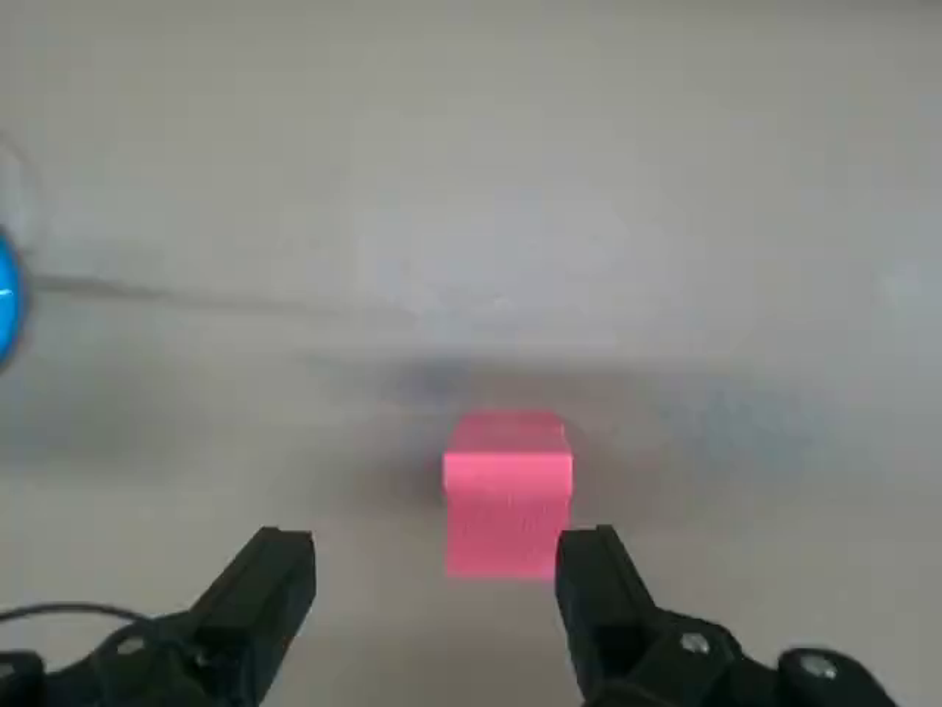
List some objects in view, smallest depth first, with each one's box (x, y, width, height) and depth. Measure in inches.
- pink block: [443, 411, 130, 168]; 10.3 in
- blue round object: [0, 228, 25, 137]; 15.1 in

